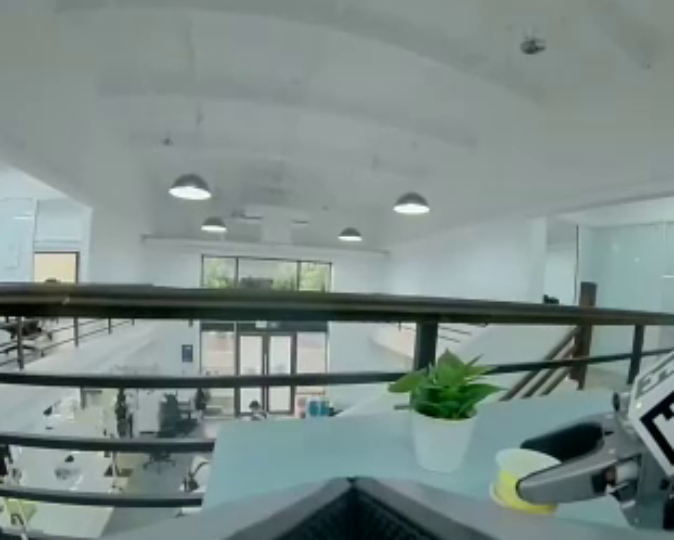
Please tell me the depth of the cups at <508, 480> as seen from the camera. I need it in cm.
26.2 cm
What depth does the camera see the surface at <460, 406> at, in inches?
18.2 in
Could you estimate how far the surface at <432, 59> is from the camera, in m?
3.379 m
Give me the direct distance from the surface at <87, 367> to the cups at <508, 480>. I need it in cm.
473.1 cm
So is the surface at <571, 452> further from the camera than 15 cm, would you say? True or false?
True
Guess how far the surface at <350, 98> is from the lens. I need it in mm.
4308 mm
